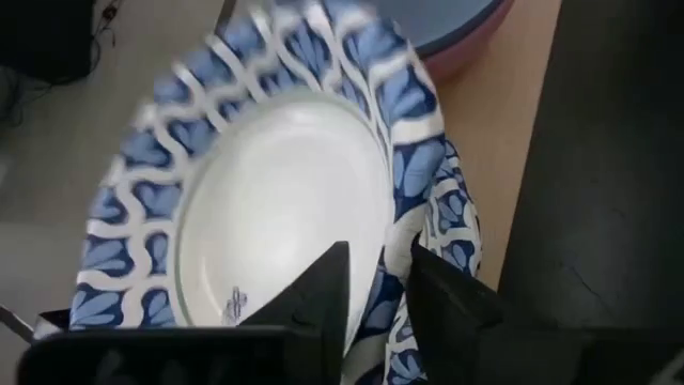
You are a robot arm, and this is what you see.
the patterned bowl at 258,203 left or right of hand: Left.
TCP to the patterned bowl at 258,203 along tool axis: 59 millimeters.
